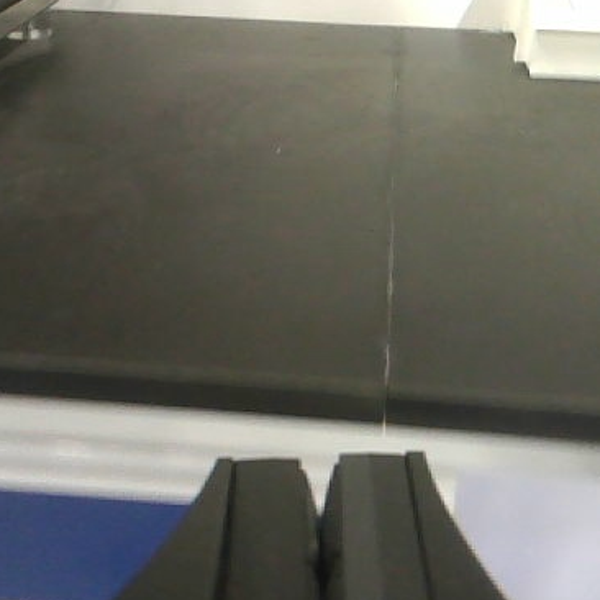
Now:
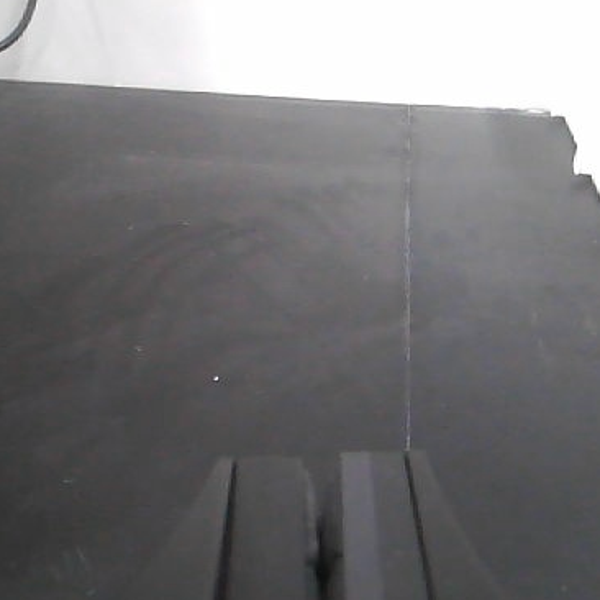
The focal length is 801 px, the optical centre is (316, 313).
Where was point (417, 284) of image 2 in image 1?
[401, 115]
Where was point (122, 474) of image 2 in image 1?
[230, 184]
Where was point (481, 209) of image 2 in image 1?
[447, 81]
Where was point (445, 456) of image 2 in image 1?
[414, 180]
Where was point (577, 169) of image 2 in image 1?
[516, 58]
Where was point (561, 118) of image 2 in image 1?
[510, 33]
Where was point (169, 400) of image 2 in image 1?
[251, 159]
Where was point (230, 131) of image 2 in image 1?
[268, 41]
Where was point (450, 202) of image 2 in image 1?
[426, 78]
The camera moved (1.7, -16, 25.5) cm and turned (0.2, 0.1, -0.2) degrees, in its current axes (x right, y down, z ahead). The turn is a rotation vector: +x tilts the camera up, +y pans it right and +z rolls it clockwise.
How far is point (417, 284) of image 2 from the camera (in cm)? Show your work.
Same point in image 1: (401, 115)
Lens distortion: small
Corrected for the turn = (401, 115) rotated by (-0.2, -0.1, 0.2) degrees = (400, 118)
Parallax in y = 118 − 284 = -166 px
Pixels from centre = 118 − 313 = -195 px
Depth = (focal length × move down − pixels from centre × move ahead) ÷ parallax = (801 × (-16) − (-195) × 25.5) ÷ (-166) = (-12816 − (-4972.5)) ÷ (-166) = -7843.5 ÷ (-166) = 47.2 cm
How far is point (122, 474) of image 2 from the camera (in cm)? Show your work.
Same point in image 1: (230, 184)
Lens distortion: small
Corrected for the turn = (230, 184) rotated by (-0.2, -0.1, 0.2) degrees = (229, 187)
Parallax in y = 187 − 474 = -287 px
Pixels from centre = 187 − 313 = -126 px
Depth = (focal length × move down − pixels from centre × move ahead) ÷ parallax = (801 × (-16) − (-126) × 25.5) ÷ (-287) = (-12816 − (-3213)) ÷ (-287) = -9603 ÷ (-287) = 33.5 cm
